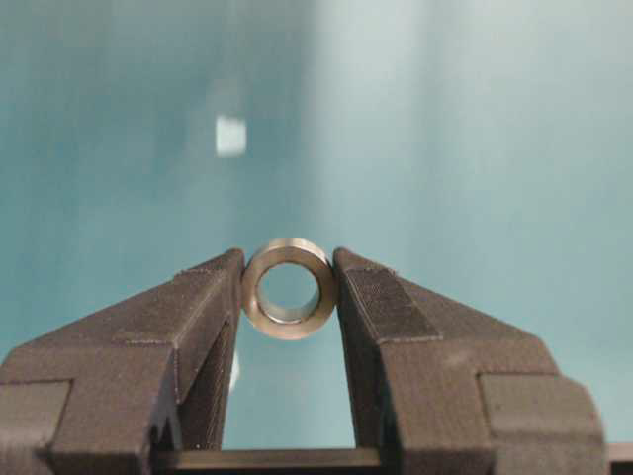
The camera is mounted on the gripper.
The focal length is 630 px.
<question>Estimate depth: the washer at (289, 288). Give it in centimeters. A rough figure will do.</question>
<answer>The washer at (289, 288) sits about 26 centimeters away.</answer>
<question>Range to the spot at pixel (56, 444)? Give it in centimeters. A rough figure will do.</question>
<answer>Roughly 7 centimeters.</answer>
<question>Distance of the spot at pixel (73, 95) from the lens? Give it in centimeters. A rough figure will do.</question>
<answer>It's roughly 27 centimeters from the lens.</answer>
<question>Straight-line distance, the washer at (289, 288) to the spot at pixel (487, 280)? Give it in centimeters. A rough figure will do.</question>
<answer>I get 9 centimeters.</answer>
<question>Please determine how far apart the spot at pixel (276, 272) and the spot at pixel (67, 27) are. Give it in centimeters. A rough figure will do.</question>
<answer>I'd say 14 centimeters.</answer>
